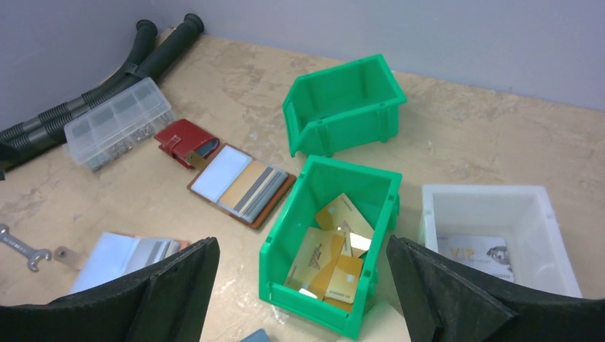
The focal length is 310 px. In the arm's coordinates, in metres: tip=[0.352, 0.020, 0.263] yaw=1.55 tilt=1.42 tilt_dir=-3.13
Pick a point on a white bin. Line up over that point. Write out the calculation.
White bin: at (507, 211)
Spot straight below the gripper: (348, 311)
Error right in the image ≈ 0.180 m
Error up in the image ≈ 0.093 m
Image right, in the arm's axes = (cos(yaw), sin(yaw)) = (cos(1.55), sin(1.55)) = (0.021, 1.000)
Image up, in the arm's axes = (-sin(yaw), cos(yaw)) = (-1.000, 0.021)
Move = error right × image right + error up × image up = 0.180 × (0.021, 1.000) + 0.093 × (-1.000, 0.021) = (-0.089, 0.182) m
Goal = tip + move = (0.352, 0.020) + (-0.089, 0.182) = (0.263, 0.202) m
Distance to move = √((-0.089)² + 0.182²) = 0.203 m
Lined up before moving (within 0.02 m)? 0.203 ≥ 0.02, so no
